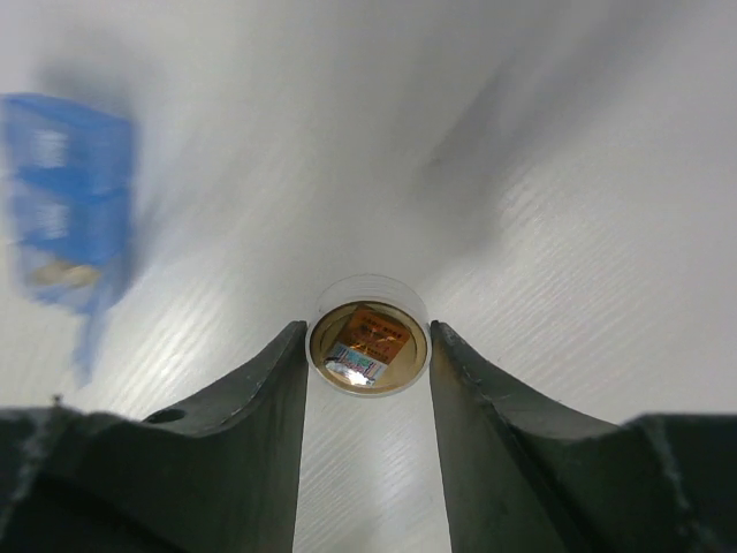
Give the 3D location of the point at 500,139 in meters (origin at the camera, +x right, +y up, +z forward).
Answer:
(0.044, 0.049, 0.158)

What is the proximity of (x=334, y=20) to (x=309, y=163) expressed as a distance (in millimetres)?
49

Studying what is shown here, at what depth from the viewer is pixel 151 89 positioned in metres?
0.167

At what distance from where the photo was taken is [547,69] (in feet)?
0.479

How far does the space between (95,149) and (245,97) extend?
0.185 feet

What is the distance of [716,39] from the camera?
0.136 metres

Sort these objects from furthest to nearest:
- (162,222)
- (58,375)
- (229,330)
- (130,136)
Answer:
(58,375) > (229,330) > (162,222) > (130,136)

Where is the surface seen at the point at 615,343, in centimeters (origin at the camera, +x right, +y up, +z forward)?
(10.2, -2.7, 18.8)

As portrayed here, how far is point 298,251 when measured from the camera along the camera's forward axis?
7.45 inches

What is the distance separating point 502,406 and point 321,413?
0.102 ft

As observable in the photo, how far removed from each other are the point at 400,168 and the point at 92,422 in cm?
14.7

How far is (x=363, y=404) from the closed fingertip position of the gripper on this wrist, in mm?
88

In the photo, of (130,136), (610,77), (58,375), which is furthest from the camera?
(58,375)

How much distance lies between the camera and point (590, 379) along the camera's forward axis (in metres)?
0.198

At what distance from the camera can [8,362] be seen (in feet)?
0.807

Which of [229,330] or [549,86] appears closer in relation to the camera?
[549,86]

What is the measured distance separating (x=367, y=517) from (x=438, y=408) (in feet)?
0.725

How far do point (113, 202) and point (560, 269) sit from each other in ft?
0.579

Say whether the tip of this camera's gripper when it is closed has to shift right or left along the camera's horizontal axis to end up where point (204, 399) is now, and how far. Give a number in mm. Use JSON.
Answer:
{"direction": "left", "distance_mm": 30}

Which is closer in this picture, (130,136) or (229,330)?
(130,136)

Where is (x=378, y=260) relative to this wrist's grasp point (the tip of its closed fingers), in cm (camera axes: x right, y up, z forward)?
(0.3, 2.4, 3.6)

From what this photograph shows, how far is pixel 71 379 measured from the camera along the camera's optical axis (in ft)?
0.805

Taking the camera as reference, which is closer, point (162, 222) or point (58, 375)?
point (162, 222)

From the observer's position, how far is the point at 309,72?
6.16 inches

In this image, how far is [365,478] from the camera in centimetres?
24.6

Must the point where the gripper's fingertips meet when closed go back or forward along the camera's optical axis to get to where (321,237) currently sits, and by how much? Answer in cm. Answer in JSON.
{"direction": "forward", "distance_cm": 3.5}

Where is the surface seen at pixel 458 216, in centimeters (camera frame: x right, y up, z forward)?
(3.3, 2.4, 17.3)
